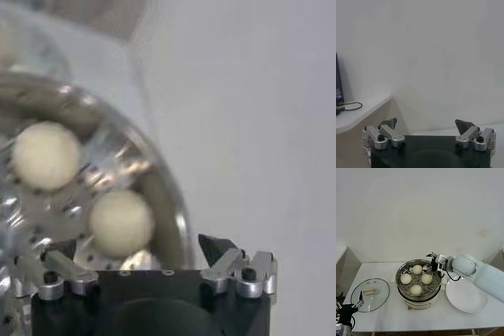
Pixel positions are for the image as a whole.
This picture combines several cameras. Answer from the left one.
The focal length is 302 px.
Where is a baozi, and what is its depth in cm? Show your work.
Position in the image: (121, 222)
Endpoints: (106, 195), (136, 251)
Span in the image = sqrt((136 - 106)^2 + (251 - 195)^2) = 64 px
Physical span ≈ 7.2 cm
Distance = focal length * physical span / span in the image = 302 * 7.2 / 64 = 34.0 cm
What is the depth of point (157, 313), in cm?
12.8
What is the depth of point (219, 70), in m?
0.573
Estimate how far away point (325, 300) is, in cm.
39.4
